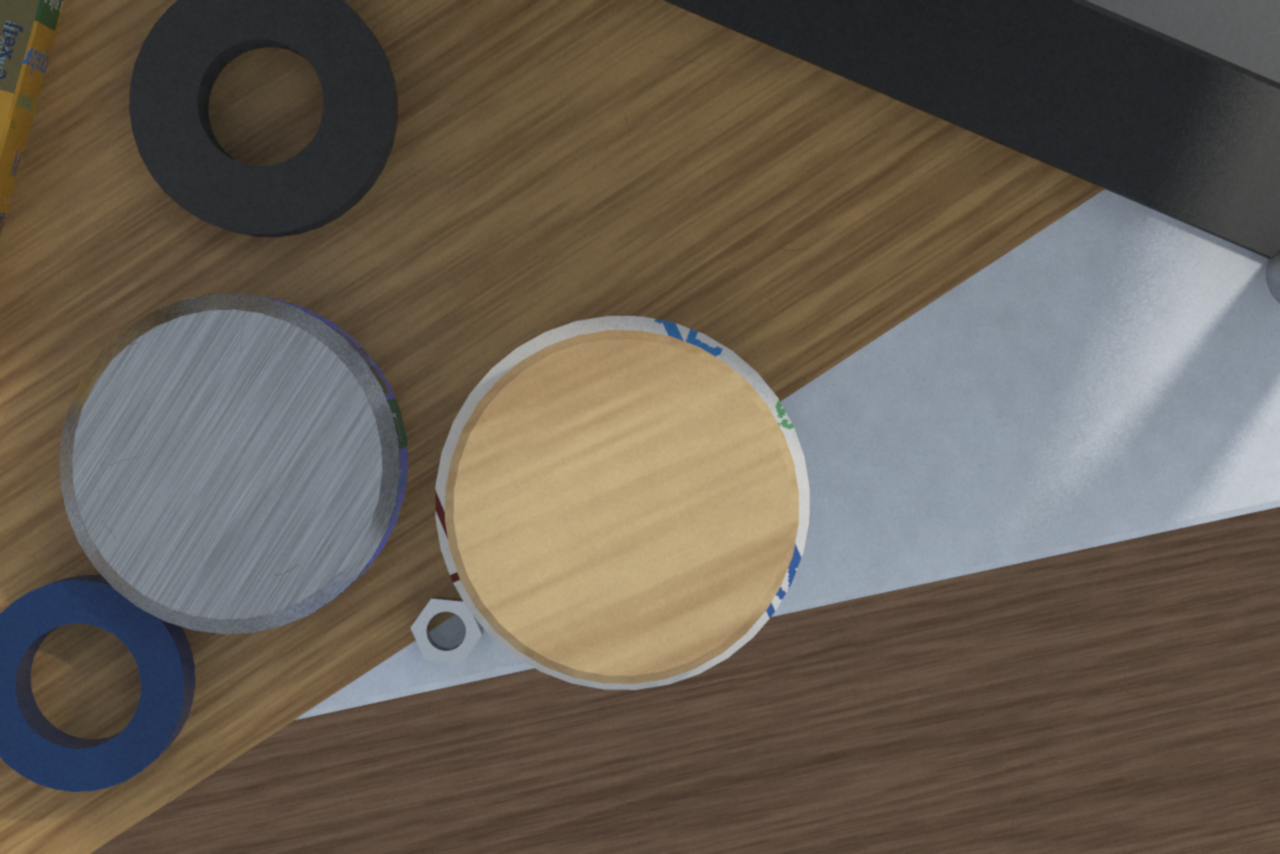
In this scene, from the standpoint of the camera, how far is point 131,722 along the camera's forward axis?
73.9cm

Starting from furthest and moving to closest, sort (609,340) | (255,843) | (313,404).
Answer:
(255,843)
(313,404)
(609,340)

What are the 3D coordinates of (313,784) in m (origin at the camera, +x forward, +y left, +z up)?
(1.400, 0.157, -0.172)

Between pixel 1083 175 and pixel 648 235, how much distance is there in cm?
11.3

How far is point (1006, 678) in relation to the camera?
1.40 meters

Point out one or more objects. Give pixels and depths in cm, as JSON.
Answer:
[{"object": "nut", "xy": [439, 651], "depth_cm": 74.9}]

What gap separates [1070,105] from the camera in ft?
2.46

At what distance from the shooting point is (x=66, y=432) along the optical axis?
0.72 metres

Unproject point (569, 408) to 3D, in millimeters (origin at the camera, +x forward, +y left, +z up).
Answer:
(624, 15, 4)

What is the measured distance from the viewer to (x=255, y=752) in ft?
4.59

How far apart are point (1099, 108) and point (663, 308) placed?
124 mm

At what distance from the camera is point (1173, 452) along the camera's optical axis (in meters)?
0.76

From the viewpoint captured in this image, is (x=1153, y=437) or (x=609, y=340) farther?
(x=1153, y=437)

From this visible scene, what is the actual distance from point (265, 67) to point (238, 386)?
0.294 feet

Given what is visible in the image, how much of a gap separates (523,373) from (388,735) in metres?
0.80

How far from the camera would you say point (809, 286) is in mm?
756

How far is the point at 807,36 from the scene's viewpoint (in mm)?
749

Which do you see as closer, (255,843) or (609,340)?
(609,340)
